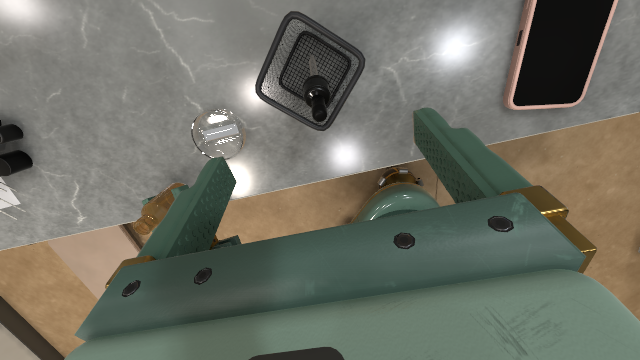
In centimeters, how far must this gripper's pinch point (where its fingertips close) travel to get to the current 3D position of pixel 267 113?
17.6

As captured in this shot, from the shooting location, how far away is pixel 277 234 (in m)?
1.305

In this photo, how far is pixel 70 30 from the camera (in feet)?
0.901

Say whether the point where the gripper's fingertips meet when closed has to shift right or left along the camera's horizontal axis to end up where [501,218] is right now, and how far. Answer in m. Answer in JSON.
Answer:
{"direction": "right", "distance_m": 0.041}

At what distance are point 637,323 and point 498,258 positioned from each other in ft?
0.059

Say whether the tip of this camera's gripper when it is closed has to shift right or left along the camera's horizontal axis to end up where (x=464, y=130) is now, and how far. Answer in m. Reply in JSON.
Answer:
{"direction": "right", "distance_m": 0.063}

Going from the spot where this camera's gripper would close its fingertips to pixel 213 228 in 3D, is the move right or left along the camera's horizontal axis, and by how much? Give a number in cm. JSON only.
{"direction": "left", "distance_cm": 5.1}

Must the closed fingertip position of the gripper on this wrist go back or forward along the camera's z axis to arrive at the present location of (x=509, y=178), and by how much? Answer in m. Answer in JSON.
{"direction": "back", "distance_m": 0.069}

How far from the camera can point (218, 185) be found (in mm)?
139

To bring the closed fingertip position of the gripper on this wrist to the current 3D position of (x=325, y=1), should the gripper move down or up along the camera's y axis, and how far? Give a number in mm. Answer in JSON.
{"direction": "up", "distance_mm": 161}

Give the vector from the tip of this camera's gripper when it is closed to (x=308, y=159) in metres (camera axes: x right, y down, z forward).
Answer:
(-0.013, -0.008, 0.176)

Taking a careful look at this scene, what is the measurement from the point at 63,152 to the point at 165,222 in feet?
1.150

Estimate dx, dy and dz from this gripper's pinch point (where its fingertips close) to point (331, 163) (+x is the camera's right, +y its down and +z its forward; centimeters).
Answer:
(1.6, -0.3, 17.7)

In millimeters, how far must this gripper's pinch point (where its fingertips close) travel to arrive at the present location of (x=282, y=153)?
180

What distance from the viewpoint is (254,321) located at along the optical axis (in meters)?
0.052

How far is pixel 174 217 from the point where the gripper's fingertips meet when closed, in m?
0.081

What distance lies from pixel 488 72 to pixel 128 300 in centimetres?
34.9

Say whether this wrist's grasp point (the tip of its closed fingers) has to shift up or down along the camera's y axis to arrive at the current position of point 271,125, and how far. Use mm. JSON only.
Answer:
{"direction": "up", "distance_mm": 48}

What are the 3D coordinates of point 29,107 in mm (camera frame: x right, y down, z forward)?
(-351, -88, 310)

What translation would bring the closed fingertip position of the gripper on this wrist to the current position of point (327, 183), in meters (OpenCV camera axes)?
(0.036, 0.034, 1.027)
